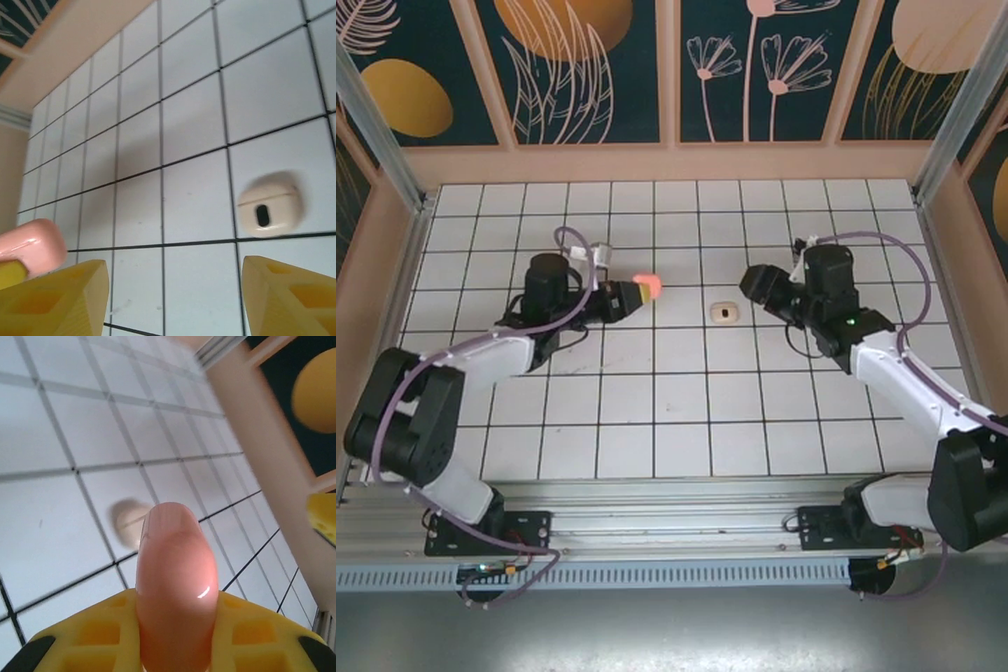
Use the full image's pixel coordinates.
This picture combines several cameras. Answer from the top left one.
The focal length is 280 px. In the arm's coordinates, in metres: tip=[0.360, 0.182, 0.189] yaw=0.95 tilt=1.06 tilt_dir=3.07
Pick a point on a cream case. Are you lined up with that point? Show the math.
Cream case: pixel (267, 205)
Where the gripper would land if lowered straight down: (329, 274)
Gap right in the image ≈ -0.030 m
Gap up in the image ≈ 0.055 m
Image right, in the arm's axes = (cos(yaw), sin(yaw)) = (cos(0.95), sin(0.95)) = (0.582, 0.813)
Image up, in the arm's axes = (-sin(yaw), cos(yaw)) = (-0.813, 0.582)
Move = gap right · image right + gap up · image up = -0.030 · (0.582, 0.813) + 0.055 · (-0.813, 0.582) = (-0.062, 0.008) m
Goal = tip + move = (0.360, 0.182) + (-0.062, 0.008) = (0.298, 0.190) m
Length of the move = √((-0.062)² + 0.008²) = 0.063 m
Lined up (within 0.02 m)? 0.063 ≥ 0.02, so no
